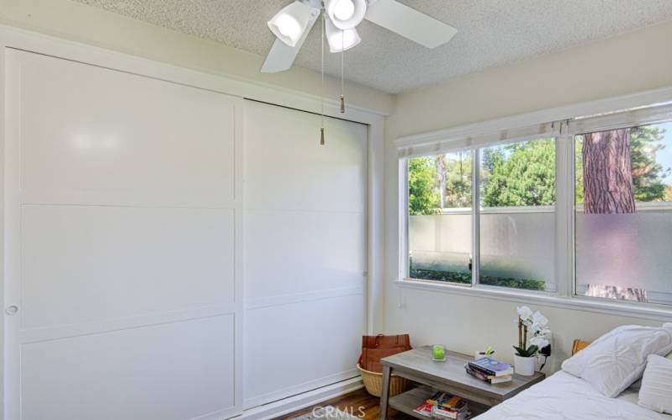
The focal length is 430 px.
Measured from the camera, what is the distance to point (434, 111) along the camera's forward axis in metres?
3.58

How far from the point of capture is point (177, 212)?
271 cm

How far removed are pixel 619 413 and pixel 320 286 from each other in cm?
215

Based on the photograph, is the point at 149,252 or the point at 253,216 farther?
the point at 253,216

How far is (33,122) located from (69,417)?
158 cm

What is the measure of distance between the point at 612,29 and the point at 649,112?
0.53m

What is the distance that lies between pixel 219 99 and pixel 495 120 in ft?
6.51

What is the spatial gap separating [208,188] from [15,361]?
4.50ft

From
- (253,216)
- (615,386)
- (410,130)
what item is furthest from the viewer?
(410,130)

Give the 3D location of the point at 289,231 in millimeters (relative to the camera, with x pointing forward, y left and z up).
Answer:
(3296, 357, -169)

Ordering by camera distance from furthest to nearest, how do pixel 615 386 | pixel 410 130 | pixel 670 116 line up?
pixel 410 130, pixel 670 116, pixel 615 386

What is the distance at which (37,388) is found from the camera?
7.27 feet

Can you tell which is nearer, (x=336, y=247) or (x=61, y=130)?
(x=61, y=130)

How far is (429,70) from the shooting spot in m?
3.21

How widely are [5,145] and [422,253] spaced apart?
2.97 m

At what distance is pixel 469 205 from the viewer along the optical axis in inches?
134

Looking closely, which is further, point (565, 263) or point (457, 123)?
point (457, 123)

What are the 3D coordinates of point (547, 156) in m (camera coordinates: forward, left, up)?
(2.96, -1.46, 0.37)

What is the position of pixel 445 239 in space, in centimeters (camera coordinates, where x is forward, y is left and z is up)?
(356, -91, -25)

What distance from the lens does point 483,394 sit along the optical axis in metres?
2.51

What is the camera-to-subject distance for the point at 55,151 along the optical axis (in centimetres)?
228

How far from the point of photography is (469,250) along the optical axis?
3395 millimetres

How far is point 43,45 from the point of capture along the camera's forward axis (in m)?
2.24
